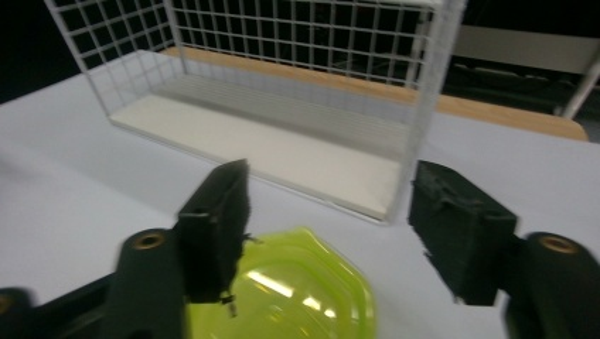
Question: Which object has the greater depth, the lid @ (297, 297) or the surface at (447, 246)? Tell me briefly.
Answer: My answer is the lid @ (297, 297).

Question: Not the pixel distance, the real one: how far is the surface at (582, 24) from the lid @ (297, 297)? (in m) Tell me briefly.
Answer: Straight line: 1.780 m.

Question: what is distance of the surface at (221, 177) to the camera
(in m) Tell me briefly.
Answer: Roughly 0.087 m.

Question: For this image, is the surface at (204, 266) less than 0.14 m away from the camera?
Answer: yes

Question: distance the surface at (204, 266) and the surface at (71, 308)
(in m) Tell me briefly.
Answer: approx 0.026 m

